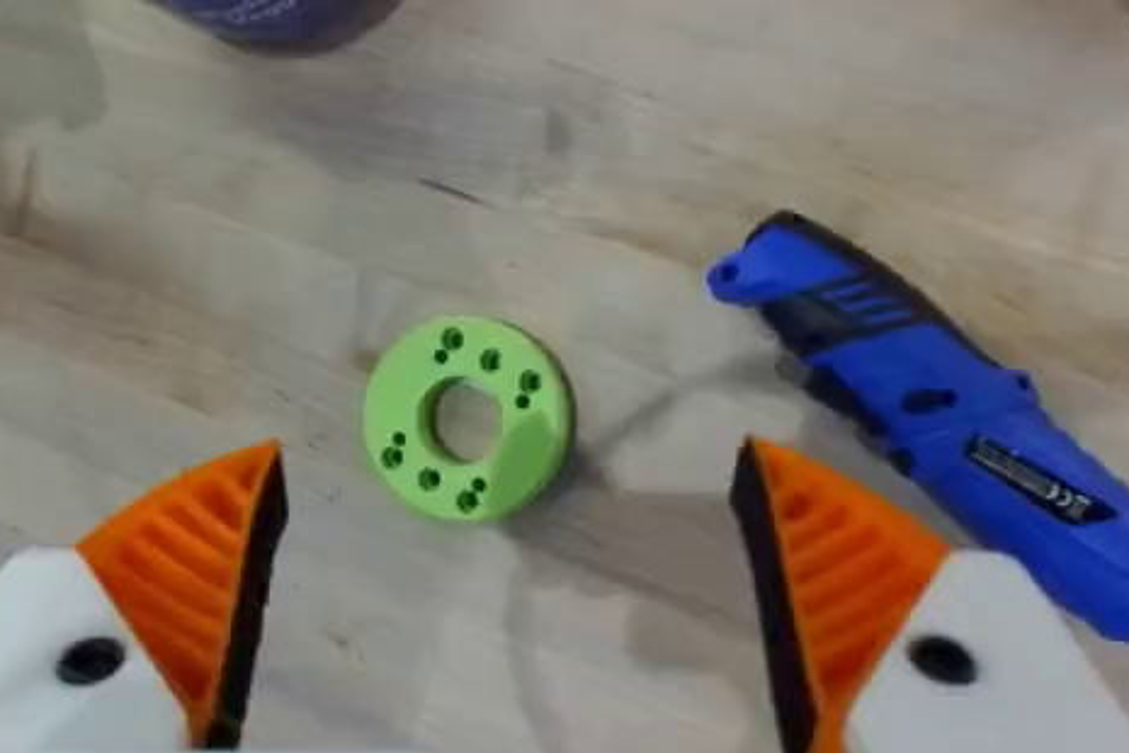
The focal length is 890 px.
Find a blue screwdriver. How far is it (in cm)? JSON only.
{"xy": [945, 409], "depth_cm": 31.4}
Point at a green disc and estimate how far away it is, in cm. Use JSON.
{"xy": [452, 350], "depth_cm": 37.6}
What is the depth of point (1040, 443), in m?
0.307
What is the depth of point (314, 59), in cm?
41.1
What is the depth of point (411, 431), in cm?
37.9
